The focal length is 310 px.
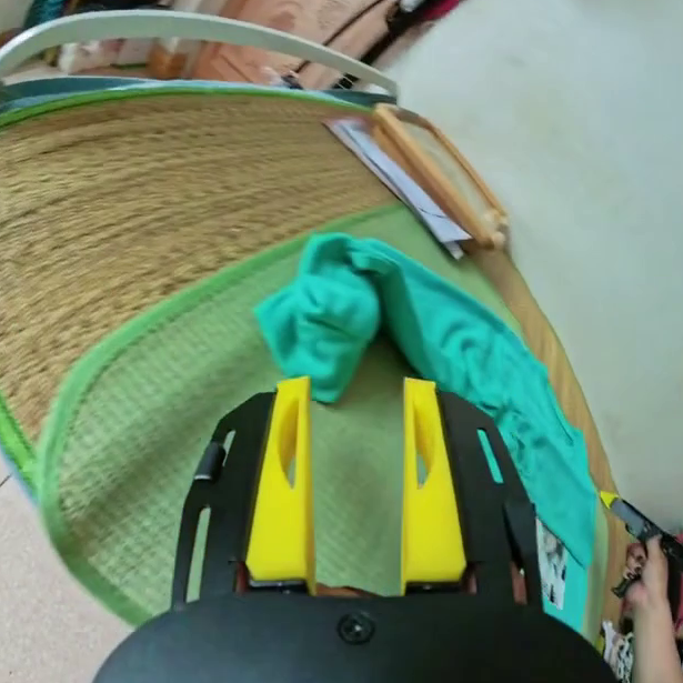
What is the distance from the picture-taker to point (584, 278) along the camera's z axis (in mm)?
719

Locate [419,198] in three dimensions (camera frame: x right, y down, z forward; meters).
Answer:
(0.127, -0.244, 0.495)

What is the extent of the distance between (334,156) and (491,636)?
50.7cm

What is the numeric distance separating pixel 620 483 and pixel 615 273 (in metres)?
0.911

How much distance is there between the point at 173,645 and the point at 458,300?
17.91 inches

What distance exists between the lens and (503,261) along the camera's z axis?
0.759 metres

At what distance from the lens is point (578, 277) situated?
729 millimetres

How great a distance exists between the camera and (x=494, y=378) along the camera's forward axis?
459 millimetres

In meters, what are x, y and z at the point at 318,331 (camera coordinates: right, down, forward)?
(-0.015, -0.007, 0.204)

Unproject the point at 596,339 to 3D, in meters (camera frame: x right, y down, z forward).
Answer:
(0.778, -0.038, 0.767)

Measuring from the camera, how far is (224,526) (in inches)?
2.54

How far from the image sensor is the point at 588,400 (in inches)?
33.92

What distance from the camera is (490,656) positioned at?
0.103ft

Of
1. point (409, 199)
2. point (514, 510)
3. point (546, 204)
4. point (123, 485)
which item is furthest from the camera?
point (546, 204)

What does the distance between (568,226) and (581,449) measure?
584 millimetres

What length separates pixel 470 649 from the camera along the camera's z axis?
33 millimetres

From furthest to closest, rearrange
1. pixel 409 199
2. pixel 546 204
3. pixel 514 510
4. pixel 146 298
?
pixel 546 204 → pixel 409 199 → pixel 146 298 → pixel 514 510

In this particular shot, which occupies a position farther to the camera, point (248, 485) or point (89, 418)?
point (89, 418)

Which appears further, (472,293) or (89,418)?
(472,293)

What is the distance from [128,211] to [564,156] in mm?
906

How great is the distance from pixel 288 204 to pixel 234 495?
299 mm

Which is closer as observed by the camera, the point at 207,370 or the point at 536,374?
the point at 207,370

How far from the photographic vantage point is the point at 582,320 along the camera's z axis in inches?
30.40
